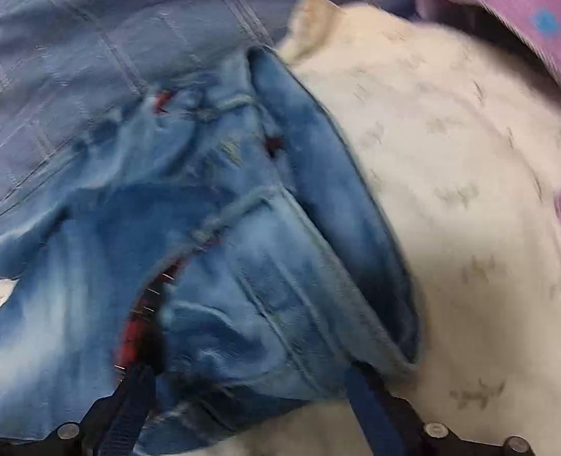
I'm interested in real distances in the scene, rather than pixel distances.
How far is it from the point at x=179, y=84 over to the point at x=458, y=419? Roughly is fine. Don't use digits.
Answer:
Sixteen inches.
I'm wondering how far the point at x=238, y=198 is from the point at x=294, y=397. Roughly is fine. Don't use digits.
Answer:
Four inches.
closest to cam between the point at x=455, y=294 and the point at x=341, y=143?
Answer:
The point at x=455, y=294.
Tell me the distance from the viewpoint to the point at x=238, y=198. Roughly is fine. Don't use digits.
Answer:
Seven inches.
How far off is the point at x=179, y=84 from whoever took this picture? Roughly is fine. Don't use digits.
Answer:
Fourteen inches.
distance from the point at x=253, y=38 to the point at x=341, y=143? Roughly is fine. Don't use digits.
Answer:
Ten inches.
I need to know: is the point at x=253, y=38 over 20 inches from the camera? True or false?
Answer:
False.
